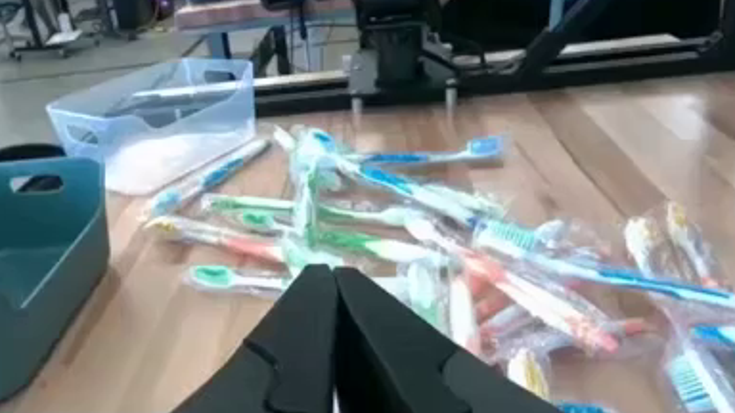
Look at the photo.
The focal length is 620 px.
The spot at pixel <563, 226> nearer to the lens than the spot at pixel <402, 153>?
Yes

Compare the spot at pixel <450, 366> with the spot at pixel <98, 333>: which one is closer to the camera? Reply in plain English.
The spot at pixel <450, 366> is nearer the lens.

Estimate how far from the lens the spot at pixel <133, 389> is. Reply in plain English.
That's 338mm.

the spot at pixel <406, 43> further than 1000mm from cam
No

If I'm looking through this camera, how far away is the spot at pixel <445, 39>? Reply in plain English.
I'd say 845mm.

